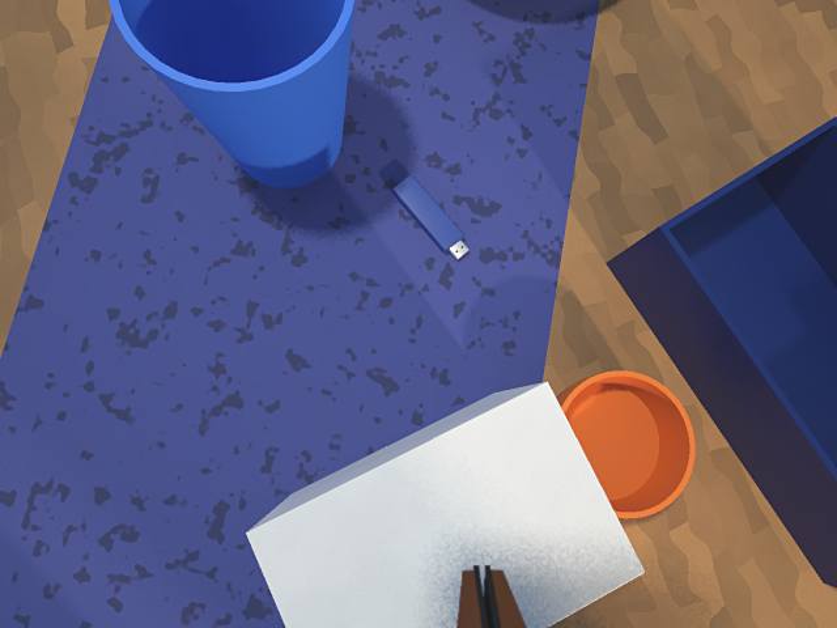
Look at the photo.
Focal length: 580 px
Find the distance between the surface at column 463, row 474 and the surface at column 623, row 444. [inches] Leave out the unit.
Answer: 5.0
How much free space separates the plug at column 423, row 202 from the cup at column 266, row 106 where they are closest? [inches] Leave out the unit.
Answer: 1.3
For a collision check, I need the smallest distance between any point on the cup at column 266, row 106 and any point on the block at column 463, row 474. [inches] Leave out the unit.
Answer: 5.0
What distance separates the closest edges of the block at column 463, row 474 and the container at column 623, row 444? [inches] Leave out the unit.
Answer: 0.2
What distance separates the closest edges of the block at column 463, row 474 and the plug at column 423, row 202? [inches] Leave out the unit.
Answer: 2.7
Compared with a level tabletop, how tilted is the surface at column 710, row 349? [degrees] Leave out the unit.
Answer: 90
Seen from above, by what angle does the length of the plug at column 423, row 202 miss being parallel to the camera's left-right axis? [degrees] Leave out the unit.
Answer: 50
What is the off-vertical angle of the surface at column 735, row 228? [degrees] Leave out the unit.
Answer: 90
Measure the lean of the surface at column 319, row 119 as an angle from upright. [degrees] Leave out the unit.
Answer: 6
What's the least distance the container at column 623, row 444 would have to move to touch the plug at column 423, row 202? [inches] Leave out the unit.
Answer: 3.3
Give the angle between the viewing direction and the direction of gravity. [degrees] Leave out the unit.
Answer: 11
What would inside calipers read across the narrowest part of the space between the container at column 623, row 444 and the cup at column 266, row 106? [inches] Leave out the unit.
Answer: 6.2
